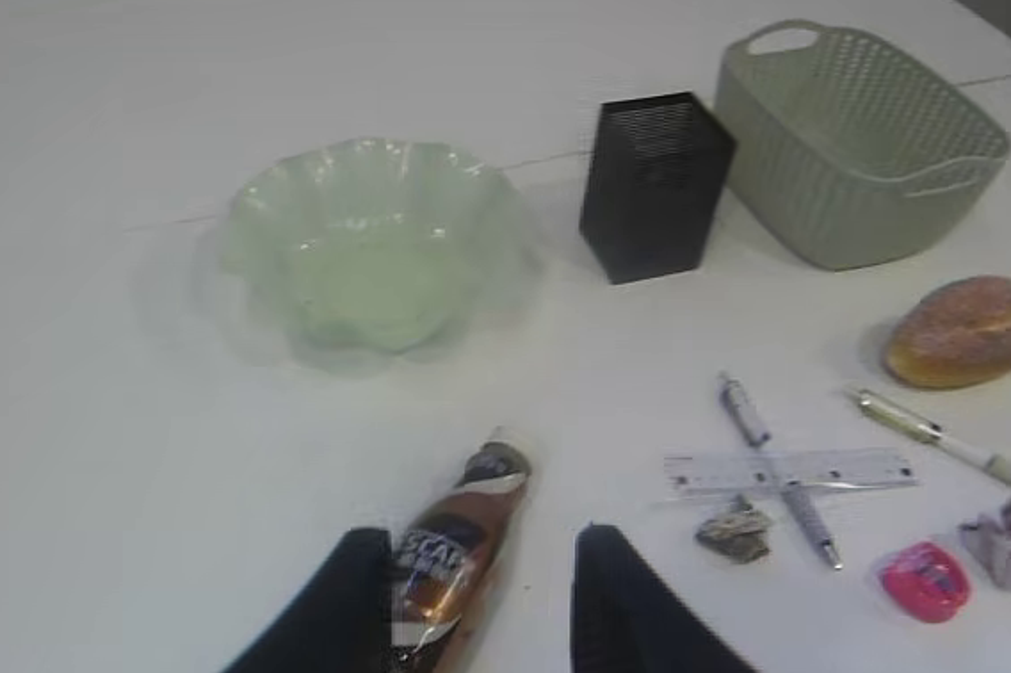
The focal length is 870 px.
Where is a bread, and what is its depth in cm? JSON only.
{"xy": [969, 333], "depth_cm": 55.6}
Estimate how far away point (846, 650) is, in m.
0.46
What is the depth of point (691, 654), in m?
0.09
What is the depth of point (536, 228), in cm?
69.3
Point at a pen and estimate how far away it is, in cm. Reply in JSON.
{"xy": [736, 401], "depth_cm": 56.4}
